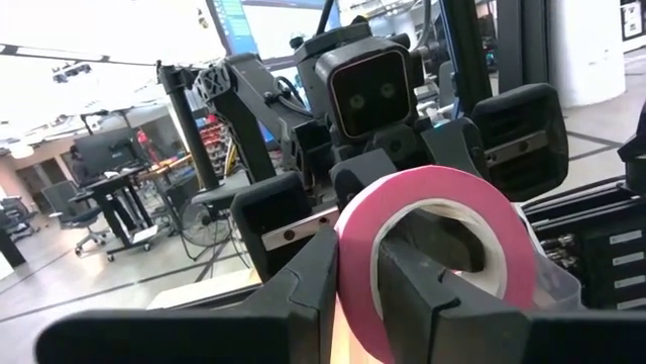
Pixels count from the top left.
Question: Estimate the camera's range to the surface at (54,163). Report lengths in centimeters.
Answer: Approximately 458.5 centimeters.

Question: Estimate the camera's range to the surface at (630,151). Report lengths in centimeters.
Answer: Approximately 52.9 centimeters.

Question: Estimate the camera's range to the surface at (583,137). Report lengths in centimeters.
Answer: Approximately 296.5 centimeters.

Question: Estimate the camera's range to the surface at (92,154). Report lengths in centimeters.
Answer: Approximately 346.3 centimeters.

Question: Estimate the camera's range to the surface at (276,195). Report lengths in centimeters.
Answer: Approximately 17.6 centimeters.

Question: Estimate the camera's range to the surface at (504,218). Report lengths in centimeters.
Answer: Approximately 10.6 centimeters.

